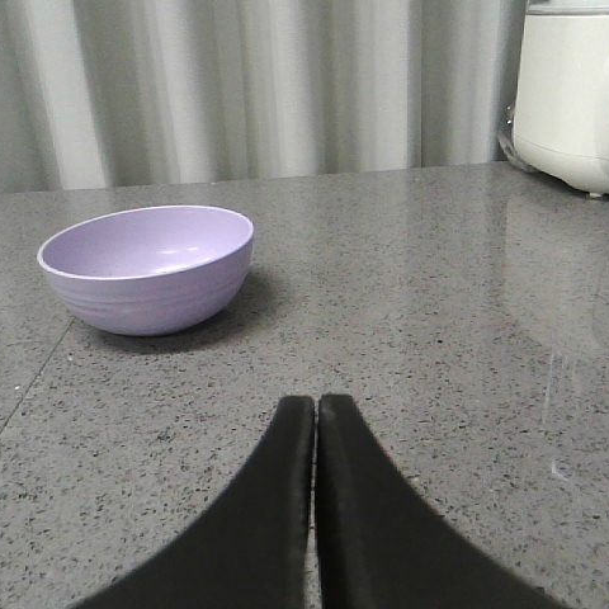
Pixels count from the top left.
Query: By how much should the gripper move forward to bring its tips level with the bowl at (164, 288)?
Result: About 225 mm along the axis.
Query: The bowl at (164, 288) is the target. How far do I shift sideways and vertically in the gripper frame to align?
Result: Shift 83 mm left and 57 mm down.
